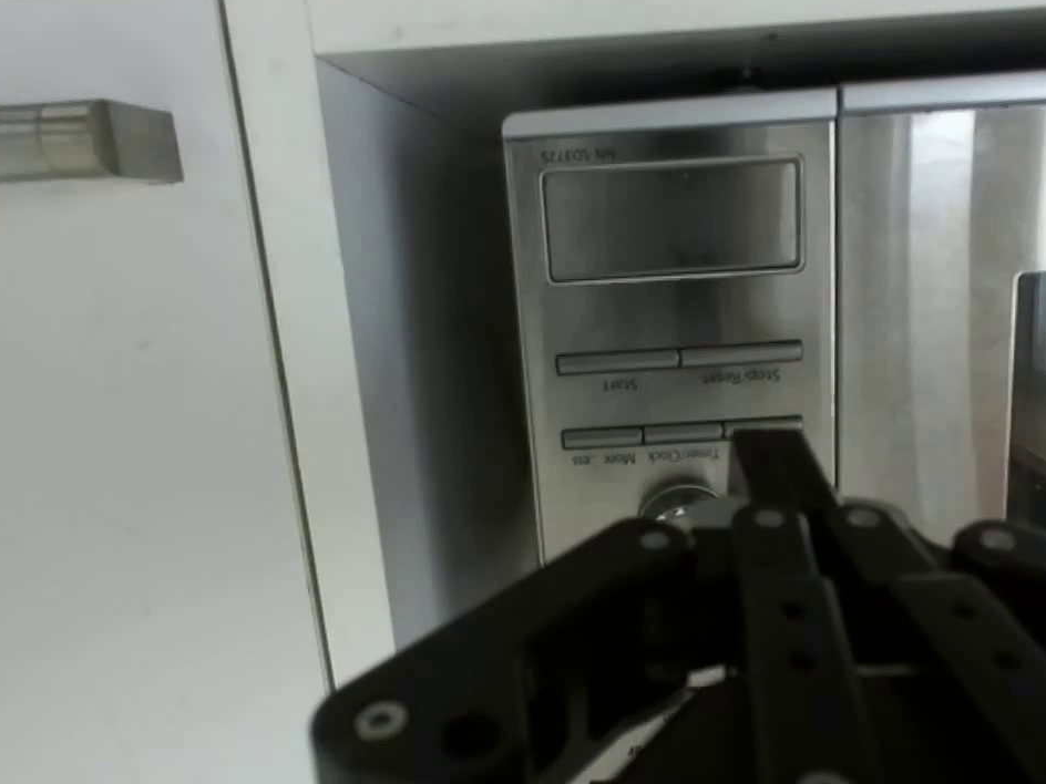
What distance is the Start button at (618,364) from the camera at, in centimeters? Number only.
22.2

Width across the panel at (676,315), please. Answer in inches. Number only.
3.3

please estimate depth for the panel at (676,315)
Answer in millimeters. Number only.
219

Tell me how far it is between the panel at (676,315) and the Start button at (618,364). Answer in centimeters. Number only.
2.1

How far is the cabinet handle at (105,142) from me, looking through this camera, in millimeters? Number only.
170

